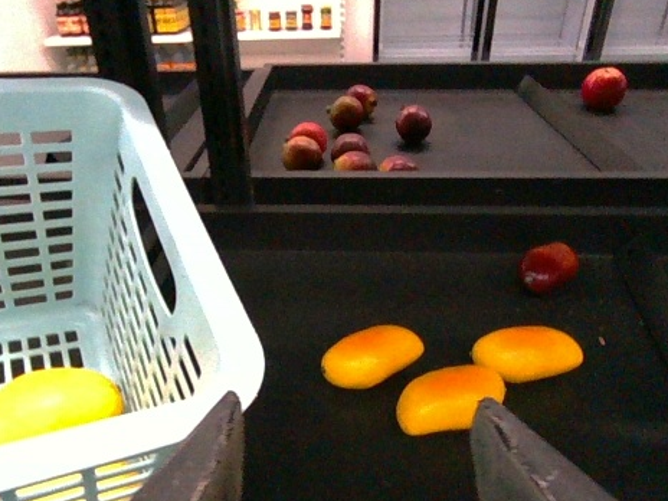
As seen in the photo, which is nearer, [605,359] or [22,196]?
[22,196]

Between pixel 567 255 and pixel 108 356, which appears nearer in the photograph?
pixel 108 356

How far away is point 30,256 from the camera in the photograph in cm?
43.1

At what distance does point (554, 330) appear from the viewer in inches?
29.09

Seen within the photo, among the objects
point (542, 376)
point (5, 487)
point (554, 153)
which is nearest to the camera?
point (5, 487)

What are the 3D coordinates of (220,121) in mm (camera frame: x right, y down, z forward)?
(-165, -187, 839)

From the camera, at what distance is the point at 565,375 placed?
26.33 inches

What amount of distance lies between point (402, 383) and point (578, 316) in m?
0.28

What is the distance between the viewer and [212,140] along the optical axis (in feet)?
2.81

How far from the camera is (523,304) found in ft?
2.57

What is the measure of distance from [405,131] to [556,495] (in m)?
1.21

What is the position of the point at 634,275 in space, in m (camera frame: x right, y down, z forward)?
(0.429, 0.037, 0.834)

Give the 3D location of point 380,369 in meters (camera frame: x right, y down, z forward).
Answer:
(0.052, 0.134, 0.640)

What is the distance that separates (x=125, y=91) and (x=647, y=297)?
2.335ft

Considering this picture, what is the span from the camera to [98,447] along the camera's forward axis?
7.37 inches

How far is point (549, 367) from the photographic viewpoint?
65.1cm

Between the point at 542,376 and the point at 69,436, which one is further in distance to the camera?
the point at 542,376

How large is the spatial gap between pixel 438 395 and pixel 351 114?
2.794 feet

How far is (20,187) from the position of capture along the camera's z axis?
39.3 centimetres

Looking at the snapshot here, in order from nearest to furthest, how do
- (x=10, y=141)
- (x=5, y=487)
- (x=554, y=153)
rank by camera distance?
(x=5, y=487)
(x=10, y=141)
(x=554, y=153)

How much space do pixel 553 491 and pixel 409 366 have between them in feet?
2.01

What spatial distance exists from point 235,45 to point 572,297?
58.2 cm

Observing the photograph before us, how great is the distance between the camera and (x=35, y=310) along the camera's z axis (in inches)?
17.74
